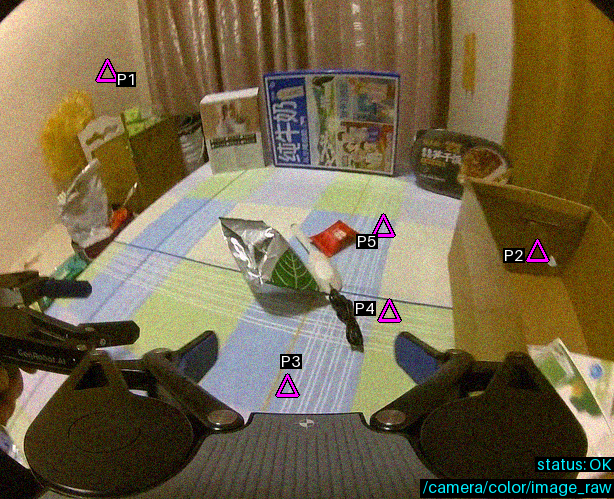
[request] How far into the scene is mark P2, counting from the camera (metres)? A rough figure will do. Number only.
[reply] 0.30
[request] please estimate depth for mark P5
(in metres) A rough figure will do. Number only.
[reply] 0.44
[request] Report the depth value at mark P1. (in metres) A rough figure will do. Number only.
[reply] 1.18
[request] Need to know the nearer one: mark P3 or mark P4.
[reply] mark P3
